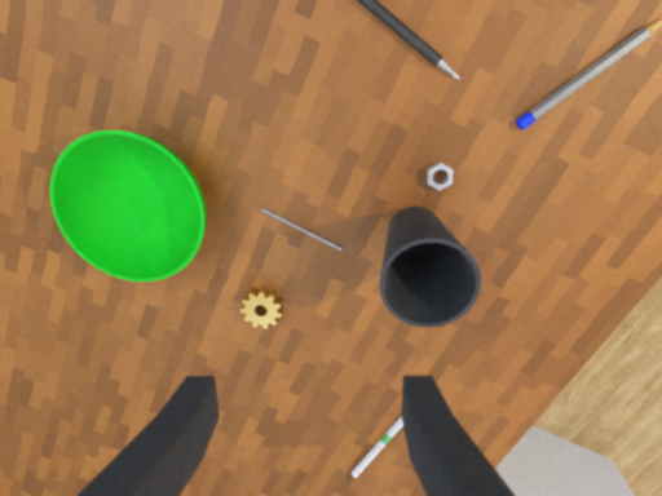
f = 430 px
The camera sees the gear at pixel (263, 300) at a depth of 40cm.
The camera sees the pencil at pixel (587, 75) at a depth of 31cm.
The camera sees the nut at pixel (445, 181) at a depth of 35cm.
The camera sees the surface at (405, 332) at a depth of 42cm.
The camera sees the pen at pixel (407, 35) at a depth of 31cm.
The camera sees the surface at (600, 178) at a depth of 35cm.
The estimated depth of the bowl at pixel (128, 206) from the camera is 39cm.
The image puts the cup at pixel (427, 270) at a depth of 35cm.
